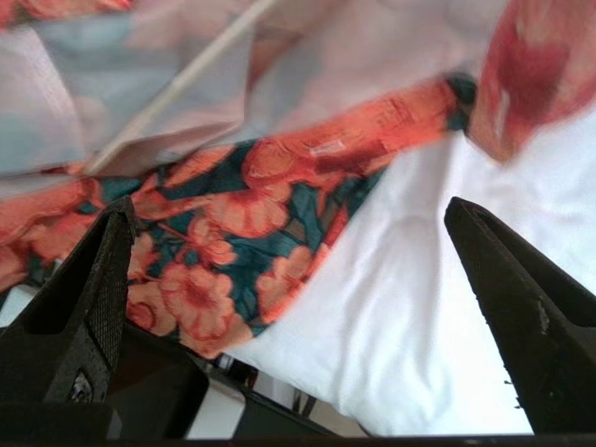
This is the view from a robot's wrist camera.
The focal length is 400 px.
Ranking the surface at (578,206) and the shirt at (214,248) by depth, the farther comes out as the shirt at (214,248).
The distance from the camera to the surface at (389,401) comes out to 41.9 cm.
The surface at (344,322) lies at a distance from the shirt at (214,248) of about 16.5 cm.
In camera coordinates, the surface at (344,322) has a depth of 43.4 cm.
